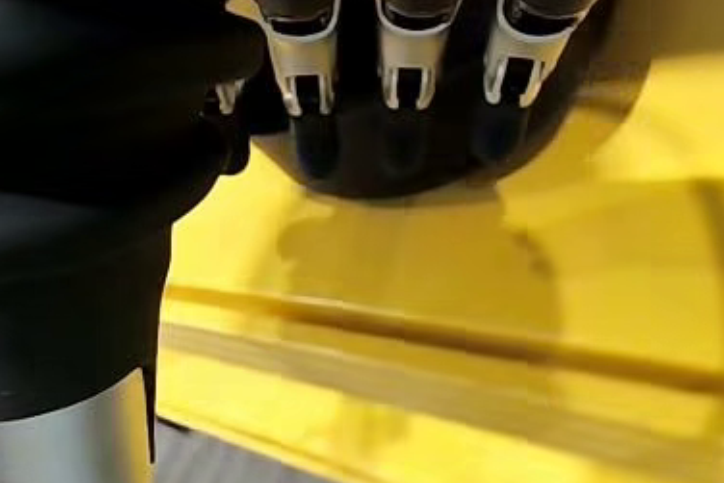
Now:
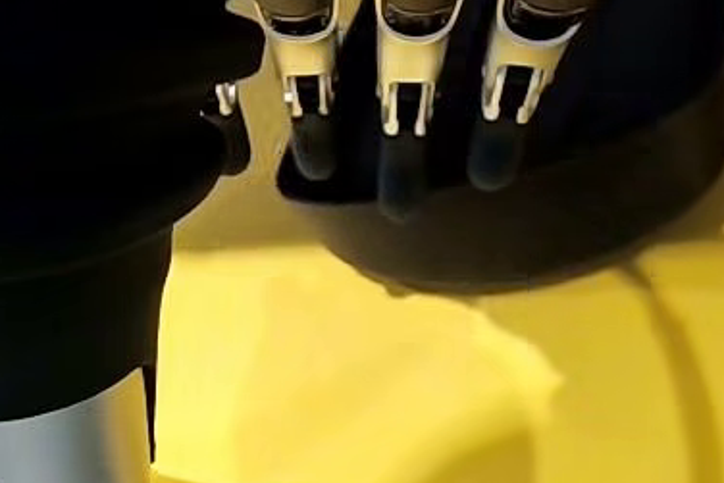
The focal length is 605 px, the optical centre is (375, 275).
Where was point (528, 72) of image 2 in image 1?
on the gripper
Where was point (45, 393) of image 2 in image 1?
on the gripper
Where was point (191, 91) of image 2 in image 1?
on the gripper
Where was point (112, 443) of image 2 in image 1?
on the gripper
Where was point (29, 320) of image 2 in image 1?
on the gripper
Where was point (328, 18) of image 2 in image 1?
on the gripper
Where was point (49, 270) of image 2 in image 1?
on the gripper
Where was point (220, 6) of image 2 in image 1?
on the gripper
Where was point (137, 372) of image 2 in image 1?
on the gripper
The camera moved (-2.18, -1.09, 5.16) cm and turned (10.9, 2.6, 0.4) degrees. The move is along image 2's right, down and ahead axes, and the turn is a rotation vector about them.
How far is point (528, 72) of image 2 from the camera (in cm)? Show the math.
In image 1: it moves with the camera, so can't triangulate
Depth by eye ≈ 13.0 cm
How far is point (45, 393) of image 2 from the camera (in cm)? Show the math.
In image 1: it moves with the camera, so can't triangulate
Depth by eye ≈ 6.6 cm
